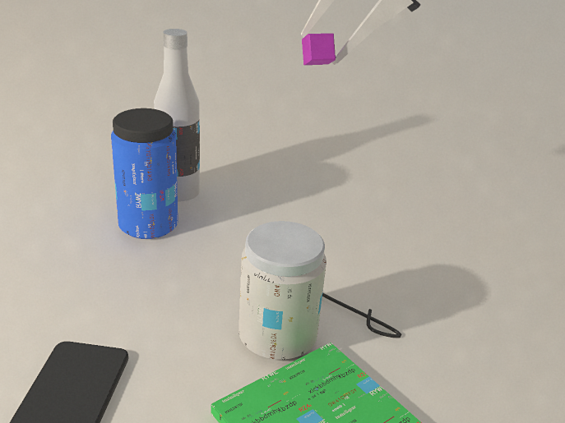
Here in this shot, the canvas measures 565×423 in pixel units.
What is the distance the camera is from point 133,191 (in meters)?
0.802

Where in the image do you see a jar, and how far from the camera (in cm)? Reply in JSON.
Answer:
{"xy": [281, 289], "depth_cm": 62.1}

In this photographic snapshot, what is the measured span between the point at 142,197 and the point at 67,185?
199 millimetres

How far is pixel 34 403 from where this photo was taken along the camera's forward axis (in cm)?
59.8

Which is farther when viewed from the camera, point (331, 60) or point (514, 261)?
point (514, 261)

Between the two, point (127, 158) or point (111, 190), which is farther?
point (111, 190)

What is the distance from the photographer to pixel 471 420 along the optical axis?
625 mm

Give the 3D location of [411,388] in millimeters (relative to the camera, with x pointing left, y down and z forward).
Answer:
(-129, 177, 655)

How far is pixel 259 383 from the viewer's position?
63.1 centimetres

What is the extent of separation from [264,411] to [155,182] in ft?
1.065

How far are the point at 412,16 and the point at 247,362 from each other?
142.5 cm

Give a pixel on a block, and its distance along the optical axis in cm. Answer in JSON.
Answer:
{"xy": [318, 48], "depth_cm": 74.0}

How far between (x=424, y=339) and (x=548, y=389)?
0.133 meters

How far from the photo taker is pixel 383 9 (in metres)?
0.762

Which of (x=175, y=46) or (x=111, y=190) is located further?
(x=111, y=190)

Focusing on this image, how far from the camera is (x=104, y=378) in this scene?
630 millimetres

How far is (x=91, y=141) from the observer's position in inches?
42.06

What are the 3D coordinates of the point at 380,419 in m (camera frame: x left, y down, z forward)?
(-0.090, 0.191, 0.603)

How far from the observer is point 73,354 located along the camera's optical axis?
654 mm

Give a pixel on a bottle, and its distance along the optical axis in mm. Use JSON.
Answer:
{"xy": [182, 111], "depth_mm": 859}
